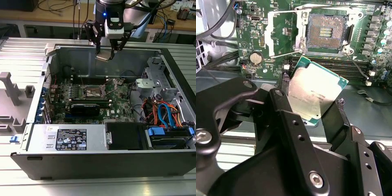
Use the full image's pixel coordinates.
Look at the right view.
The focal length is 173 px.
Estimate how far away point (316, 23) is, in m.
0.26
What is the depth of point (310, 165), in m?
0.07
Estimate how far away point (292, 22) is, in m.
0.27
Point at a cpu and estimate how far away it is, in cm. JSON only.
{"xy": [315, 94], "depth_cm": 14.9}
